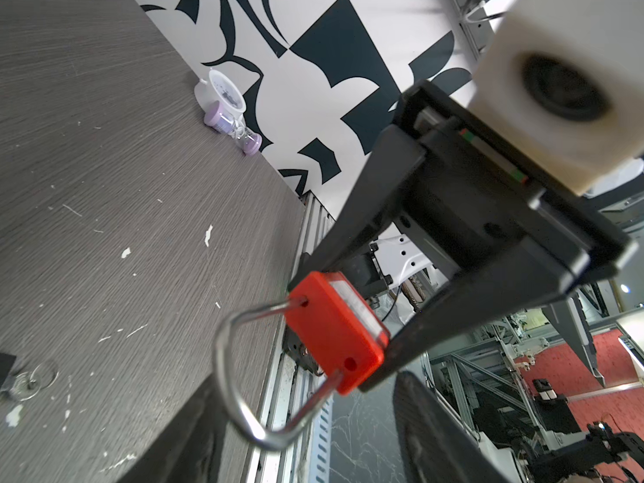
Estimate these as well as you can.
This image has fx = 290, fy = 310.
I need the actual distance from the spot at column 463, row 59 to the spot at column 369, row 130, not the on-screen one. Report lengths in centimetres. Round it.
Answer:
Looks like 21 cm.
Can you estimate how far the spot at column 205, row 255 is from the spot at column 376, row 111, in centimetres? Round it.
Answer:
Best guess: 45 cm.
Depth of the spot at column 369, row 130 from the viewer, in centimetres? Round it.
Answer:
Looks like 63 cm.
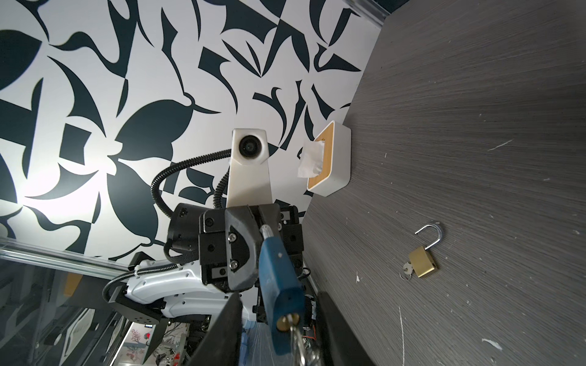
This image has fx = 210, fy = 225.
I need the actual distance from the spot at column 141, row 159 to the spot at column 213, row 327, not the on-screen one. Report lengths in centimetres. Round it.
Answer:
Looks like 69 cm.
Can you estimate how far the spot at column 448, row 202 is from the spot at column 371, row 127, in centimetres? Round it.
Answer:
Best guess: 27 cm.
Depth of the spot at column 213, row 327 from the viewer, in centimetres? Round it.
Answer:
Looks like 7 cm.
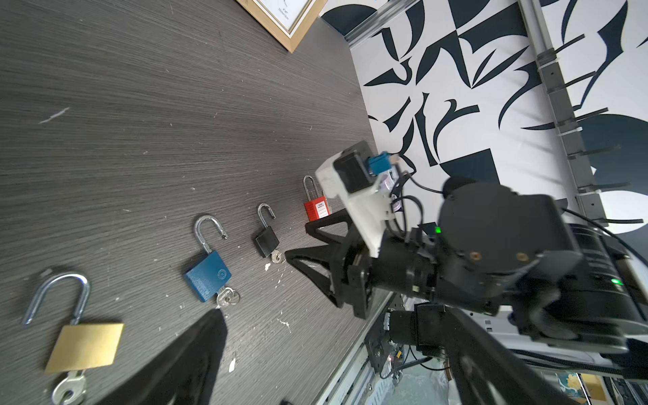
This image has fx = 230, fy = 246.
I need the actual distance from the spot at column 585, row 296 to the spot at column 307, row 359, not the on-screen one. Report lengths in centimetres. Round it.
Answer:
Looks like 32 cm.
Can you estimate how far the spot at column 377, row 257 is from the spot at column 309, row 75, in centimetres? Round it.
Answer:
Best guess: 43 cm.
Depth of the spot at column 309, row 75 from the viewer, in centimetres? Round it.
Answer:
Looks like 51 cm.
